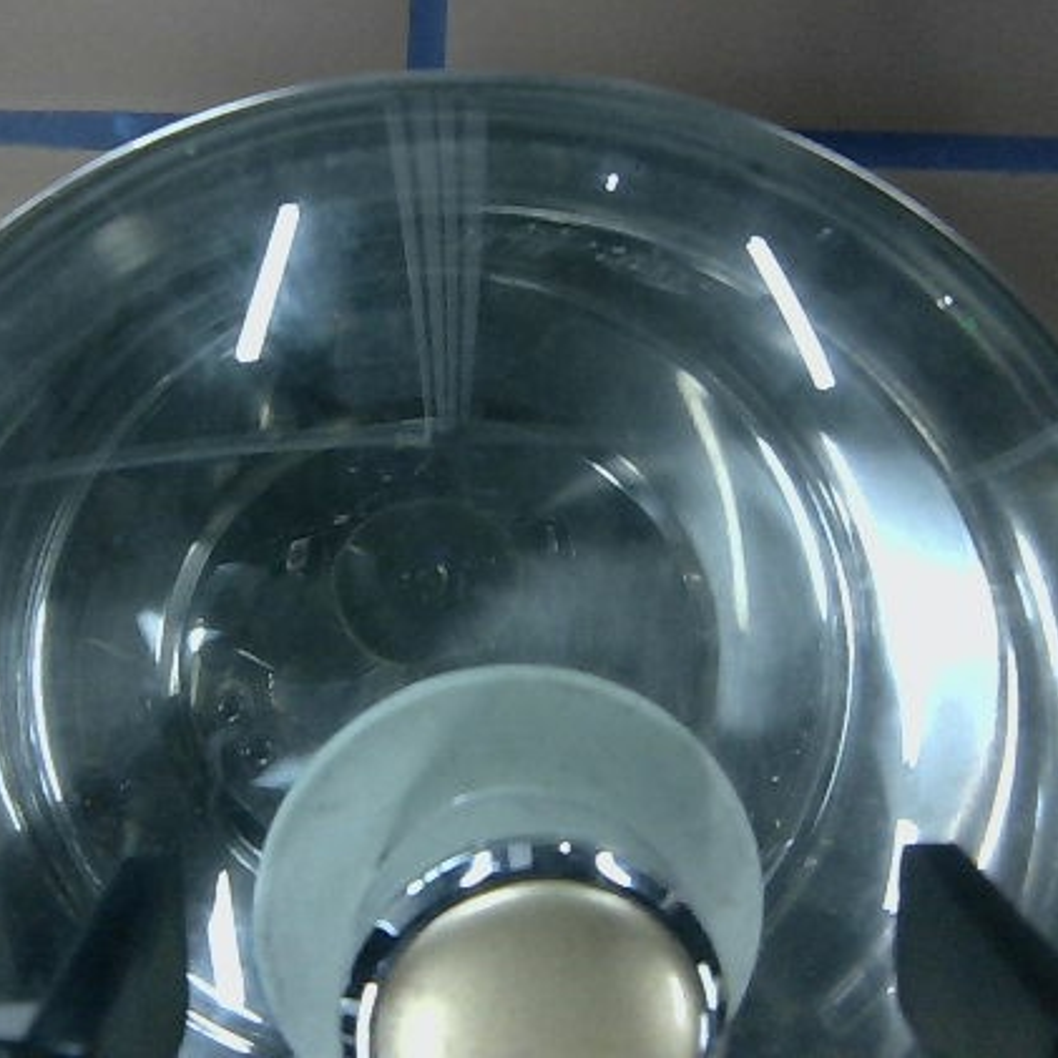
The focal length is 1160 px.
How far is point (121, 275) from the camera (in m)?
0.192
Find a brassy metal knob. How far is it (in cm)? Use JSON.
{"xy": [534, 996], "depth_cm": 13.2}
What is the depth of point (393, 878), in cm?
14.4
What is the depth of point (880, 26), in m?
0.311
